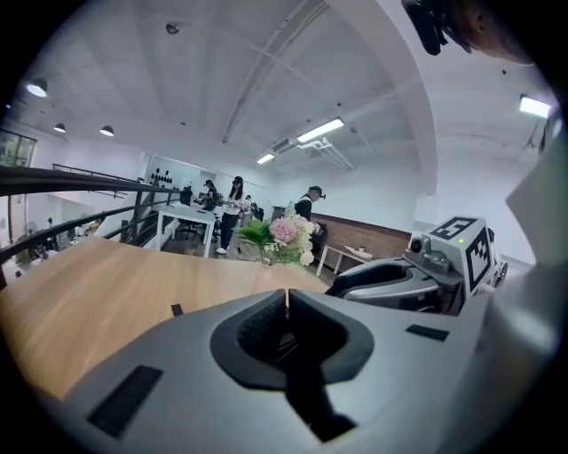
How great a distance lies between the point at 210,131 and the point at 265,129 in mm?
2462

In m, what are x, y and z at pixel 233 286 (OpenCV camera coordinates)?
(-0.187, 0.227, 0.454)

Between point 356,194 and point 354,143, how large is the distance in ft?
4.13

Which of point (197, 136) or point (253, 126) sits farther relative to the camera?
point (197, 136)

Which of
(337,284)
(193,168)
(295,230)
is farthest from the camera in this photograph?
(193,168)

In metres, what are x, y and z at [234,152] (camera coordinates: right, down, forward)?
(-2.121, -3.125, 5.123)

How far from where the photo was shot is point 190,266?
476mm

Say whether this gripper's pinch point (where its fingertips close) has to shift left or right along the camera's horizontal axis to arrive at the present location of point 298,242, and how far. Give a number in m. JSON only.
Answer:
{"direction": "right", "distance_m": 0.029}

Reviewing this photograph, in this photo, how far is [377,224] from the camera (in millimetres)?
2519

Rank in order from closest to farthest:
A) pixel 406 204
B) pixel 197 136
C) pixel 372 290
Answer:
pixel 372 290
pixel 406 204
pixel 197 136

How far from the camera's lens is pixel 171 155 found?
395.6 centimetres

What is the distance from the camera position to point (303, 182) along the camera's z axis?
459.9 cm

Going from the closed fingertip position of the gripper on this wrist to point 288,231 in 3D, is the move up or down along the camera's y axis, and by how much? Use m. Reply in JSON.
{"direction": "up", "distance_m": 0.038}

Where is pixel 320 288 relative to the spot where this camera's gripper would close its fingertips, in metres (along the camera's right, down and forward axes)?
(0.174, 0.262, 0.511)

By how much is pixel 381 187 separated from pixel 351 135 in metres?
1.36

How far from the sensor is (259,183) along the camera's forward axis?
5.84 m

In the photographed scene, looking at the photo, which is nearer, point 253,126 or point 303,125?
point 303,125

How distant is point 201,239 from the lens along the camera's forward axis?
2854 millimetres

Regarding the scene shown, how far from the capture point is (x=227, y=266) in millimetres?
596

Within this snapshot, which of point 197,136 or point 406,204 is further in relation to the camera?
point 197,136

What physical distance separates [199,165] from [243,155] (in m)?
1.91

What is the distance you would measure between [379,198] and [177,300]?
11.100ft

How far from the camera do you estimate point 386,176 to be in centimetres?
244.9

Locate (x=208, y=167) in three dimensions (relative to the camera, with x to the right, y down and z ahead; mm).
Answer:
(-3122, -2411, 4799)

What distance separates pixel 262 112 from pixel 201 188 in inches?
158.63

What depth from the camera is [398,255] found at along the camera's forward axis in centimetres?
209.6

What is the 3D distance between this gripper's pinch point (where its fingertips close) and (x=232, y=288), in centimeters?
42.2
